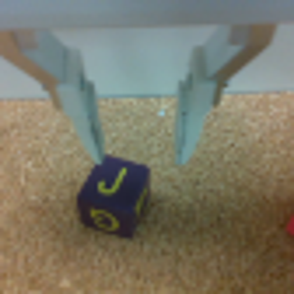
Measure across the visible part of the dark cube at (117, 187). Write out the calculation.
Actual size: about 4.3 cm
Endpoints: (103, 230), (125, 164)
Apparent size = sqrt((125 - 103)^2 + (230 - 164)^2) = 70 px
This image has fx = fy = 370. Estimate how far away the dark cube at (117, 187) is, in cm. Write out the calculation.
Depth = focal length * actual size / apparent size = 370 * 4.3 / 70 = 22.7 cm
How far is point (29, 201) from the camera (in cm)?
25.4
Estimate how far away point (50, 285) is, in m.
0.217
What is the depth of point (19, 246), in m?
0.233
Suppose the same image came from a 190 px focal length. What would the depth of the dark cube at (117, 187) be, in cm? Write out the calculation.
Depth = focal length * actual size / apparent size = 190 * 4.3 / 70 = 11.7 cm
